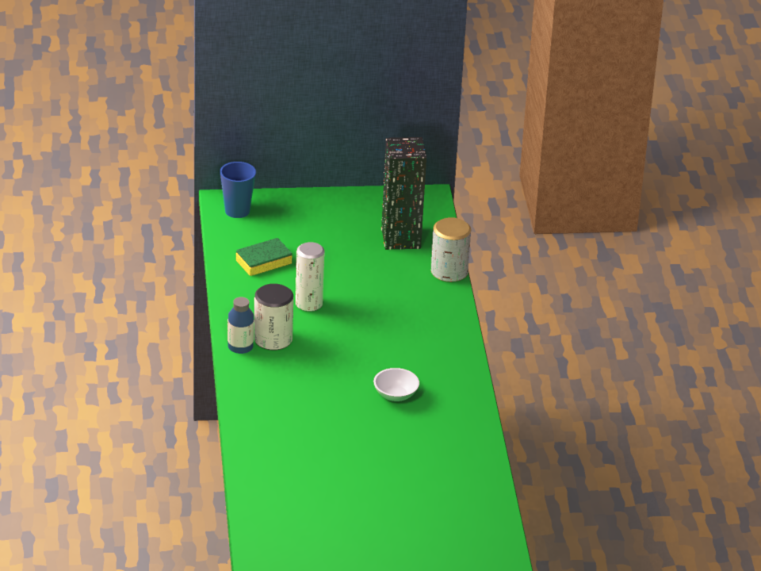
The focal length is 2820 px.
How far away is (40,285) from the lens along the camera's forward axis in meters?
6.569

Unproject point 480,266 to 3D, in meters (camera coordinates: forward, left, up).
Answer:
(6.702, -0.238, 0.046)

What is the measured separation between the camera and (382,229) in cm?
572.3

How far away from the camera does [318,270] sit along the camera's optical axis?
5.448 meters

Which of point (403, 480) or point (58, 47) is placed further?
point (58, 47)

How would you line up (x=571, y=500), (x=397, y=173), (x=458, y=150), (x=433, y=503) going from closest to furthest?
(x=433, y=503) → (x=397, y=173) → (x=571, y=500) → (x=458, y=150)

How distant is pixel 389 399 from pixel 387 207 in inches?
20.06

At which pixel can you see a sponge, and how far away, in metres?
(264,256), 5.602 metres

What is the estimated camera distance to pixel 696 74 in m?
7.438

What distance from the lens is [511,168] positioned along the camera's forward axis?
704.4cm

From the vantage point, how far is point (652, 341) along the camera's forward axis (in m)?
6.490

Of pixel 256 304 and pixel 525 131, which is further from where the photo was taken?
pixel 525 131

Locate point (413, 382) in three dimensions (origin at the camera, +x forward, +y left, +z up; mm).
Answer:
(5308, -62, -183)

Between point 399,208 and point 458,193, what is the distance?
1.329 m

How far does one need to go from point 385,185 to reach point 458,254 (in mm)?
215

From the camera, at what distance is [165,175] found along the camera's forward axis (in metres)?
6.955

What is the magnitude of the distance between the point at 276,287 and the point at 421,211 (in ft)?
1.342

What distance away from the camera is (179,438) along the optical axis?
613.8 centimetres

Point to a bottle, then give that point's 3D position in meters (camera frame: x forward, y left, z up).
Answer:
[240,327], at (5.351, 0.265, -0.079)
